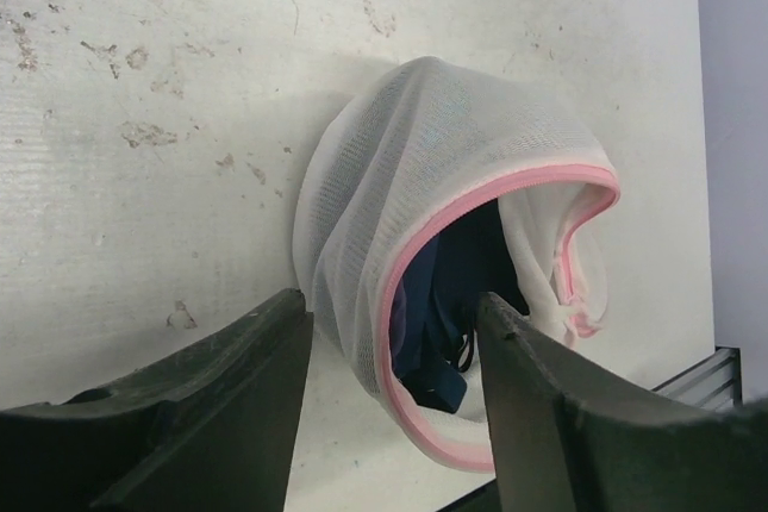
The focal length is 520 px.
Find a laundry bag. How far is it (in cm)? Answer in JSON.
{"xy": [457, 182], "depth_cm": 15.7}
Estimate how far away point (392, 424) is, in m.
0.301
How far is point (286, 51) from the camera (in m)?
0.260
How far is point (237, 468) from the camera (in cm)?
9.0
